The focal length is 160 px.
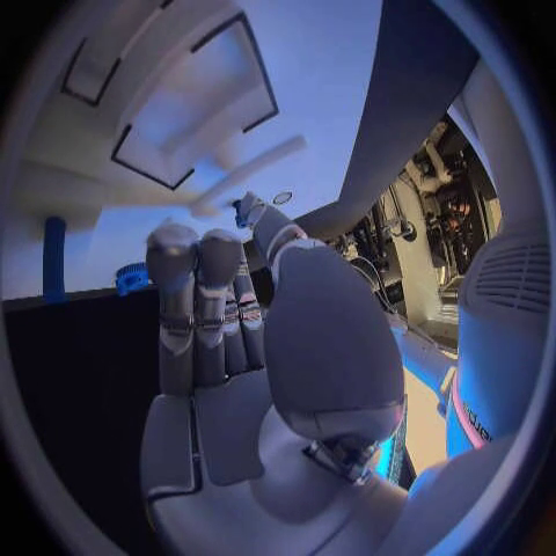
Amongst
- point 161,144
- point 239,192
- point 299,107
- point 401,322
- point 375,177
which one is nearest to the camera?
point 161,144

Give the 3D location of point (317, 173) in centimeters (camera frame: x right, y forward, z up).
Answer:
(4.7, 15.2, 9.1)

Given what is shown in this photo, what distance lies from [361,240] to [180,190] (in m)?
0.69

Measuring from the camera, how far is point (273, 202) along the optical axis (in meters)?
0.17

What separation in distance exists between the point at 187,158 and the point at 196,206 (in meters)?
0.07

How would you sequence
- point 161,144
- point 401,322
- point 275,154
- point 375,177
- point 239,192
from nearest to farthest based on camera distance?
point 161,144, point 275,154, point 239,192, point 375,177, point 401,322

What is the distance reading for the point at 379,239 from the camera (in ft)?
1.84

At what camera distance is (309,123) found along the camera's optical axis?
87 millimetres

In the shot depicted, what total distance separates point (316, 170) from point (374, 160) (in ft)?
0.28

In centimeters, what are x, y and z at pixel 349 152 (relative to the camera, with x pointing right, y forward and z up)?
(7.6, 13.0, 10.2)

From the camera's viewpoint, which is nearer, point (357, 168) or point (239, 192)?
point (239, 192)

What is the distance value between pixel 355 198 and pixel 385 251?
428 millimetres

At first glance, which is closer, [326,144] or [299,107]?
[299,107]

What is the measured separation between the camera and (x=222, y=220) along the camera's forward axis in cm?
16.6

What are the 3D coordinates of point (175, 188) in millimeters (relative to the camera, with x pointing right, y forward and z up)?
(-56, 73, 41)

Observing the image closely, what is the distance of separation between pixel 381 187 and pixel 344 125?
0.721ft

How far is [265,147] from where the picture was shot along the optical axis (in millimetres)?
96

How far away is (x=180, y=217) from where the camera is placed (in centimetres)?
12.8

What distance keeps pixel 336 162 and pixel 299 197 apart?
0.199 feet

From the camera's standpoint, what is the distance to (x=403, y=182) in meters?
2.05

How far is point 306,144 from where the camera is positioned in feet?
0.35

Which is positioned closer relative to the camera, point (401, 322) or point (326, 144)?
point (326, 144)

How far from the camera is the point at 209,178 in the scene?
0.10m
